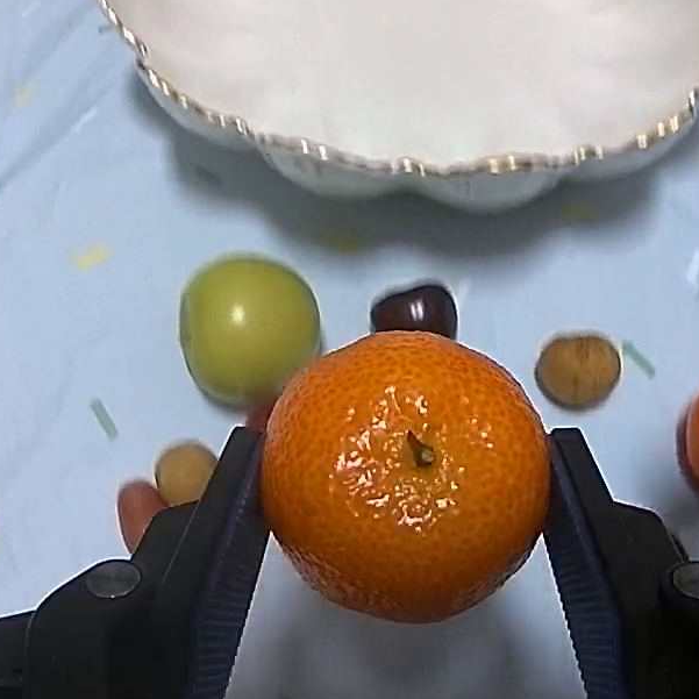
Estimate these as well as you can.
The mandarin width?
45 millimeters
